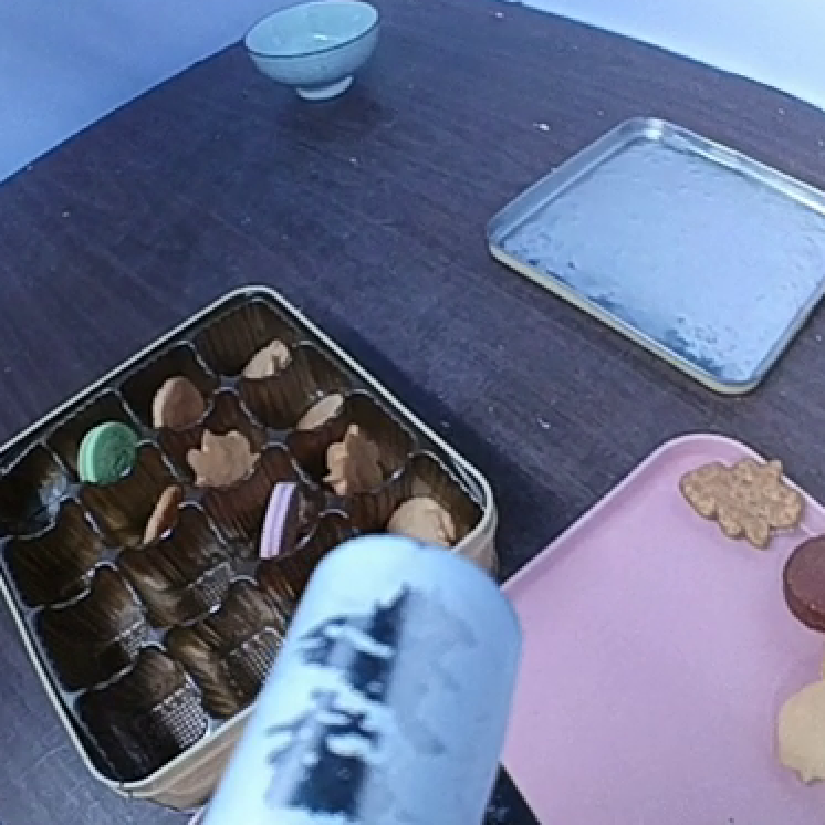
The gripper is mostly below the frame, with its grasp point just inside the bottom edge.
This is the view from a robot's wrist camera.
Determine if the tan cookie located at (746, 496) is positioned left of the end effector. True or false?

False

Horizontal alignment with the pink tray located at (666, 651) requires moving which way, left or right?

Right

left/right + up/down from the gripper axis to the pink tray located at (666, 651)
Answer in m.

Right: 0.122 meters, down: 0.119 meters

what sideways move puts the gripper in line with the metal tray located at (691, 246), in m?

Right: 0.195 meters

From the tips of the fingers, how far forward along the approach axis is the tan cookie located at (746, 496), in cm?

18.6 centimeters

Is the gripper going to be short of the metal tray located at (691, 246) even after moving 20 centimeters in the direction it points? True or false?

True

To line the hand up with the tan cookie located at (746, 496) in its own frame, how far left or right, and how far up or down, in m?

Right: 0.166 meters, down: 0.073 meters

